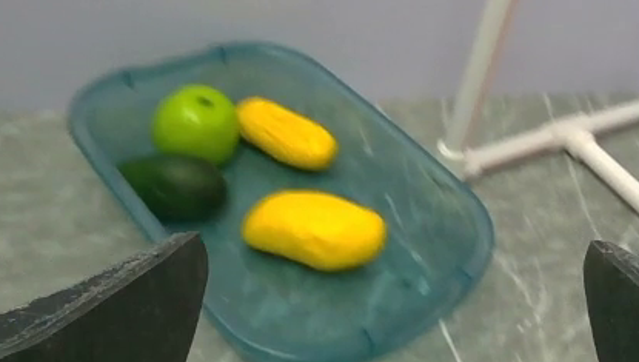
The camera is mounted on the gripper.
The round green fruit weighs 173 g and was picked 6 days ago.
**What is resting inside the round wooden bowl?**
The container is actually a blue-green plastic tray with rounded corners, and it holds pieces of produce.

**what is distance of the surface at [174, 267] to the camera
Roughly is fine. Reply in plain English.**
136 mm or so.

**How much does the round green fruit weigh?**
173 g

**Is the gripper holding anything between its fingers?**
No, nothing is held between its fingers.

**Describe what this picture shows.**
A teal tray holding two yellow fruit-like items, a round green one and a dark green one sits on a grey marbled surface near some white pipes, with dark gripper fingers at the bottom edges.

